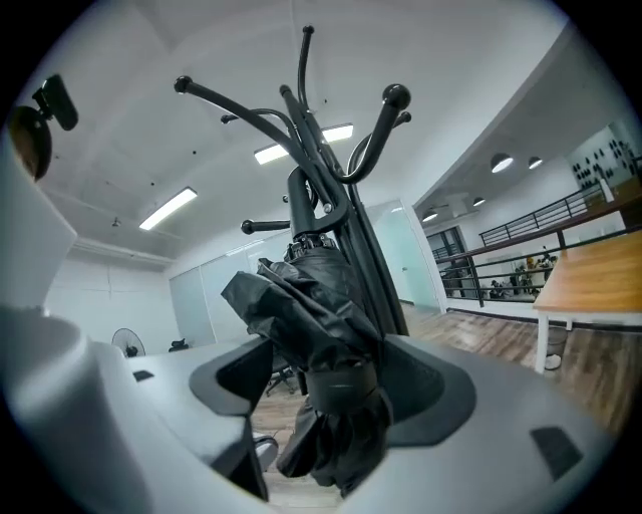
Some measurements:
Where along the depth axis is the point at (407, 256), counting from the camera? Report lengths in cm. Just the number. 299.5
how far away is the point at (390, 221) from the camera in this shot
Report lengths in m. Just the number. 3.040
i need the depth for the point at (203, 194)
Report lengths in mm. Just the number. 2282
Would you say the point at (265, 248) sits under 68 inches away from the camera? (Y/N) N
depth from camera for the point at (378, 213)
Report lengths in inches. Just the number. 117.1
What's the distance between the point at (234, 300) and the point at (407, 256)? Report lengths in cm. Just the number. 346.7
